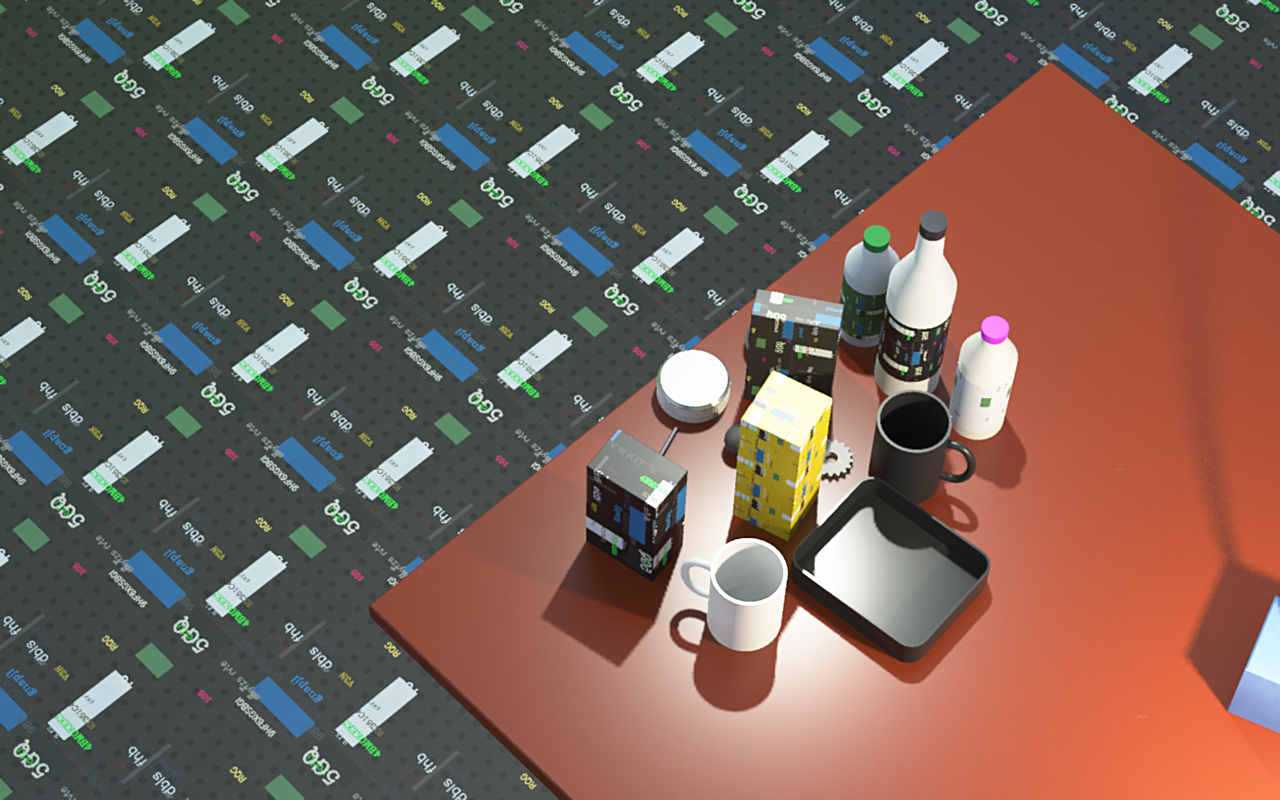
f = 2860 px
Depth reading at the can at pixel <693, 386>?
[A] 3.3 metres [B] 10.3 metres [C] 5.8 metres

A

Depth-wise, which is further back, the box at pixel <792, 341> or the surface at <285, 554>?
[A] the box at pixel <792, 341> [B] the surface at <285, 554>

B

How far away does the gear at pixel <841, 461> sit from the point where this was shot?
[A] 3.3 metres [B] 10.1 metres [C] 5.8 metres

A

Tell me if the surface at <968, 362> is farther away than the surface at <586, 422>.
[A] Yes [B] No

B

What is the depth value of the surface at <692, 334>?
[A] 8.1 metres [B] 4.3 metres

B

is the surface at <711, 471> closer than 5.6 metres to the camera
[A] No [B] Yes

B

